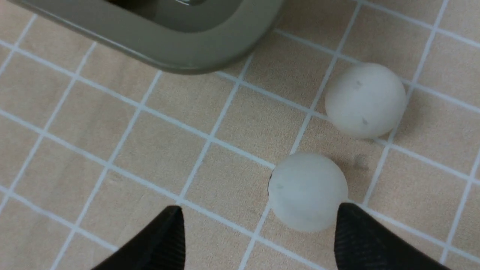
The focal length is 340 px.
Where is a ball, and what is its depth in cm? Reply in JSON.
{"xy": [307, 184], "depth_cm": 15.3}
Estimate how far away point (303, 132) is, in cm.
19.7
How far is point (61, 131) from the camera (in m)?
0.203
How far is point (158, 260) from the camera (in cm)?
9.0
